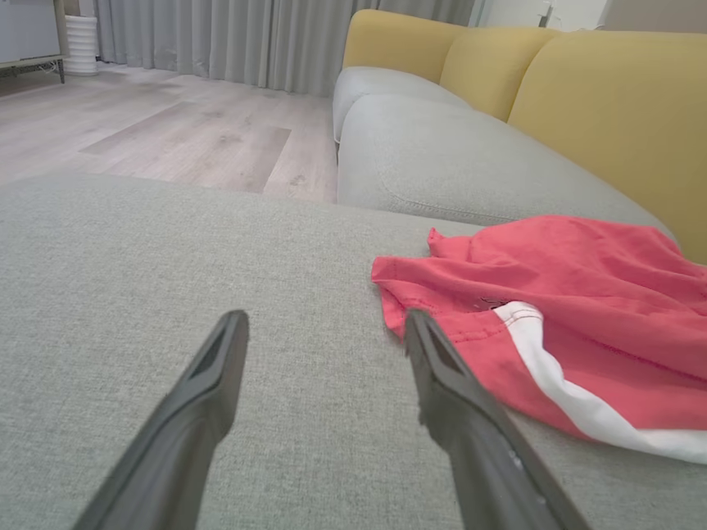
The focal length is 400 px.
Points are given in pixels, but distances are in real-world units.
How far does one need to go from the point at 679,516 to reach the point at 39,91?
297.4 centimetres

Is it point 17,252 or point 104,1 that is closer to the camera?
point 17,252

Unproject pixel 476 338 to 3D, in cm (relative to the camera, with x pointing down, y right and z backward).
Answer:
(4.4, 7.3, -24.1)

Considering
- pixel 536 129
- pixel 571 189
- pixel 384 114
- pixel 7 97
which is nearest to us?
pixel 571 189

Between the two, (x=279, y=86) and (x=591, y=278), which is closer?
(x=591, y=278)

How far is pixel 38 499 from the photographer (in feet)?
0.452

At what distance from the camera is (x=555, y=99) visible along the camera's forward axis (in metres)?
1.301

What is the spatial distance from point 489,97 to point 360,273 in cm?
172.0

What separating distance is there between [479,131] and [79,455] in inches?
42.29

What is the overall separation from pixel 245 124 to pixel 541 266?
86.82 inches

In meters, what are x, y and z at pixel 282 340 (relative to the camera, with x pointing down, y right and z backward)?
(0.044, -0.042, -0.230)

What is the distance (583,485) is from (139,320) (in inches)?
9.75

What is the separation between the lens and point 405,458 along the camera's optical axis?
183mm

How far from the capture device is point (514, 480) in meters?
0.061

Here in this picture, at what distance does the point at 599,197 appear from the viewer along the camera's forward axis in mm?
736

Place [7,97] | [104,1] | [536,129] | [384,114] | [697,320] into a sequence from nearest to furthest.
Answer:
1. [697,320]
2. [384,114]
3. [536,129]
4. [7,97]
5. [104,1]

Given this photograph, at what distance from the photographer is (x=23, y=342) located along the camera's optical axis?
7.69 inches

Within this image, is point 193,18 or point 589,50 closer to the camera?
point 589,50

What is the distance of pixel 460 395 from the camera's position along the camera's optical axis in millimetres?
75

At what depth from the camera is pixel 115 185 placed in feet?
1.317

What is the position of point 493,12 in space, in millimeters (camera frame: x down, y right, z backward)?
(-1702, 940, -2828)

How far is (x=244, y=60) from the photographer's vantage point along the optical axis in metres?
3.379

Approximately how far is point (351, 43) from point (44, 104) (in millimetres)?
1803
